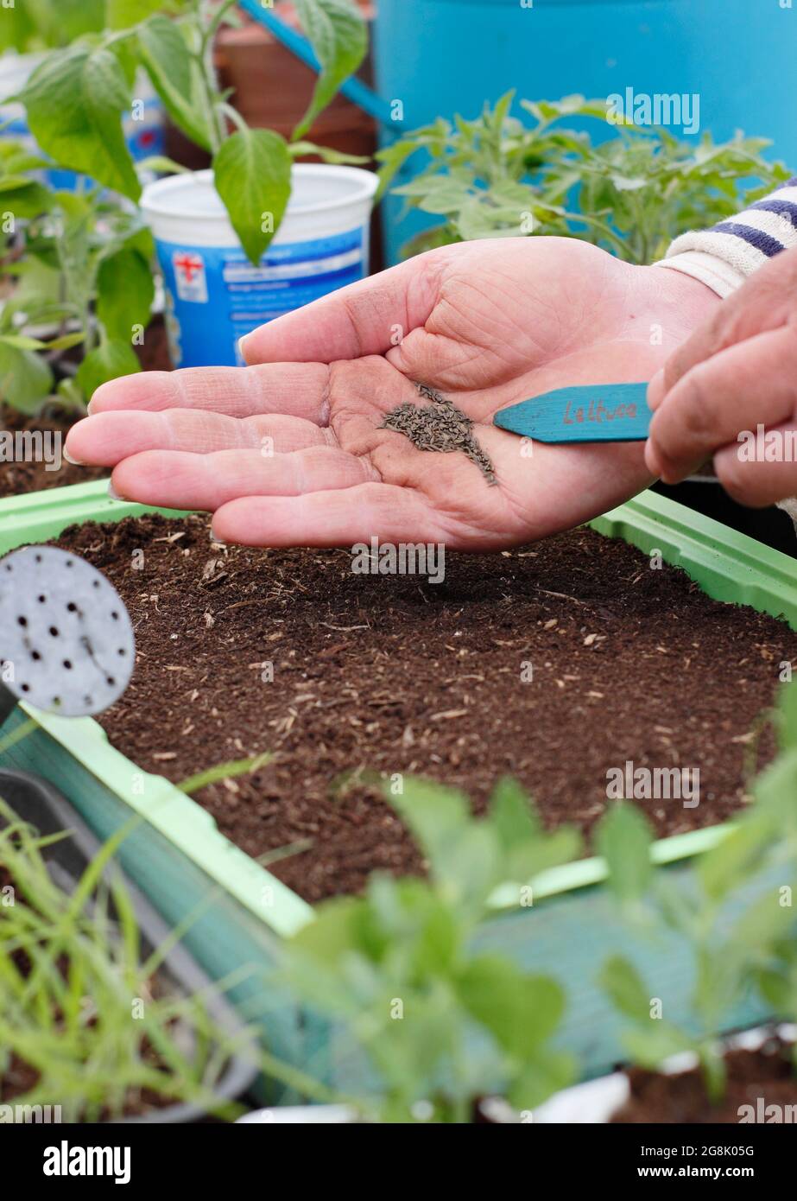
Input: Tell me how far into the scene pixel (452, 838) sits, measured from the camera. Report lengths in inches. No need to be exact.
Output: 20 in
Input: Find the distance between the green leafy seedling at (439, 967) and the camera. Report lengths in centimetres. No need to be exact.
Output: 51 cm
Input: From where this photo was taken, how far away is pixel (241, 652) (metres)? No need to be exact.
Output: 0.76 m
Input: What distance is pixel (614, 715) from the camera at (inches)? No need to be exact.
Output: 28 in
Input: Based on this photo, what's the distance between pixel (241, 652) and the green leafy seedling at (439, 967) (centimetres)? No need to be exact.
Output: 27 cm
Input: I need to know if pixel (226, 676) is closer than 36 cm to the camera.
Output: No
